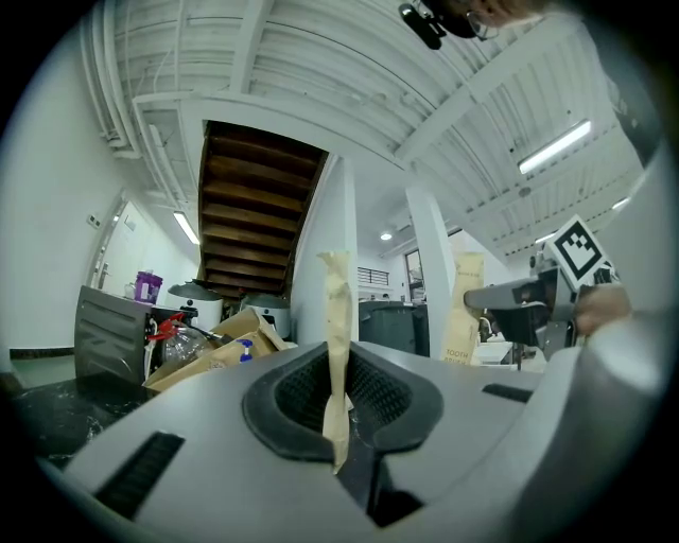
Q: Where in the image can you see a paper-wrapped toothbrush?
A: (336, 319)
